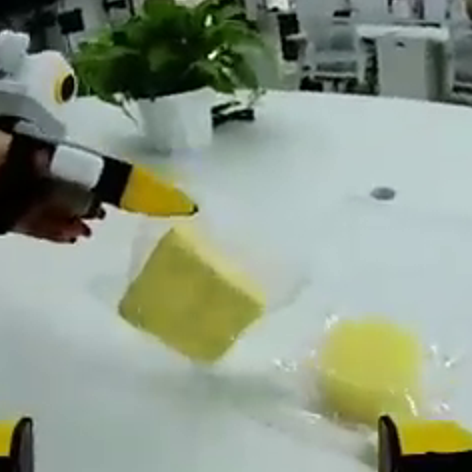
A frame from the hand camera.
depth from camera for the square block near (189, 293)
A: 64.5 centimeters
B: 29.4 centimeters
B: 29.4 centimeters
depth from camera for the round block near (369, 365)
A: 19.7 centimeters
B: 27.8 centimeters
B: 27.8 centimeters
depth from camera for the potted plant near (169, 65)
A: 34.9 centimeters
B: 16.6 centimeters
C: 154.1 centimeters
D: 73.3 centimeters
D: 73.3 centimeters
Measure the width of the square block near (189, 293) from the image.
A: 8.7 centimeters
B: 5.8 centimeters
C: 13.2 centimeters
A: 8.7 centimeters
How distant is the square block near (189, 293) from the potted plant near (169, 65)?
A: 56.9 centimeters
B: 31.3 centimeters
A: 56.9 centimeters
